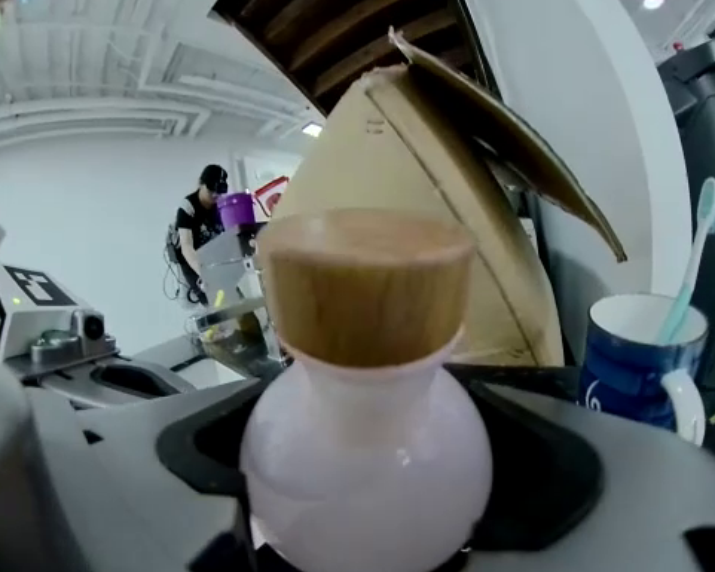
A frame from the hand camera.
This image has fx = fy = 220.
> Find a bottle and give the pixel.
(364, 462)
